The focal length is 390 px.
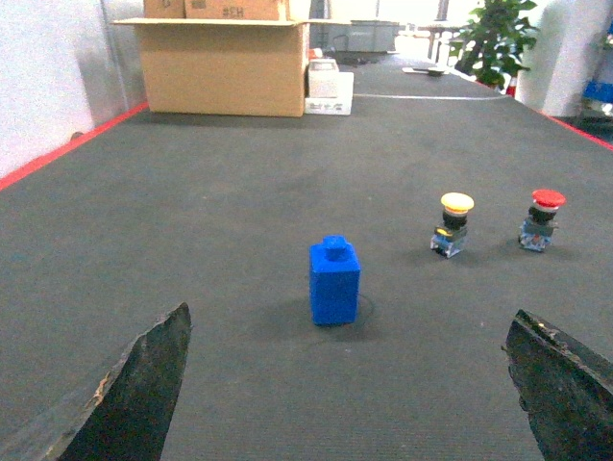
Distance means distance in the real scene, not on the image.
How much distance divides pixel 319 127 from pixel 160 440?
1031 millimetres

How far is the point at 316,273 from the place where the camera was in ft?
1.208

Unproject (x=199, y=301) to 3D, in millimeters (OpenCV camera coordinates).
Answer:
(-120, 80, 436)

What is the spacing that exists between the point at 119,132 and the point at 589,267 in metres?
1.029

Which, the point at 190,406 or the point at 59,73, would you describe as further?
the point at 59,73

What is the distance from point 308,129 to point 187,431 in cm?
85.8

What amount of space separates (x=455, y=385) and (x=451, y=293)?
130 mm

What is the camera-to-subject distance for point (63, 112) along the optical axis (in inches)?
37.26

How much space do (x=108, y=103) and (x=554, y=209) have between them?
3.727ft

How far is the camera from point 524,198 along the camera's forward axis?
2.229 ft

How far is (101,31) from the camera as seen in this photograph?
1089 millimetres

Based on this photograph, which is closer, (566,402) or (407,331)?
(566,402)

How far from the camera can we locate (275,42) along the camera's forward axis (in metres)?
1.044

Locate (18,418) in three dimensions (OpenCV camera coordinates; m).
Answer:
(-0.230, 0.151, 0.313)

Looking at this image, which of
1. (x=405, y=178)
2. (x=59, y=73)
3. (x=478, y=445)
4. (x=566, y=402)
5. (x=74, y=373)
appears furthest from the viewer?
(x=59, y=73)

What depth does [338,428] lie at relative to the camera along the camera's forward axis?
0.306 meters

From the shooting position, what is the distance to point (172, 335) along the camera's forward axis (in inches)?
3.61

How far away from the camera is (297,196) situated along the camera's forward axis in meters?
0.681

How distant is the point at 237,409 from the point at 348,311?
0.142 m

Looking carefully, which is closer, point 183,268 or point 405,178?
point 183,268

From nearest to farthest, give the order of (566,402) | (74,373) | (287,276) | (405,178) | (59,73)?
(566,402), (74,373), (287,276), (405,178), (59,73)

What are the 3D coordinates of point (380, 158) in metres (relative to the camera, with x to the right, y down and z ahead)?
(0.163, -0.159, 0.861)

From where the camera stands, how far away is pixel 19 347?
0.379 metres
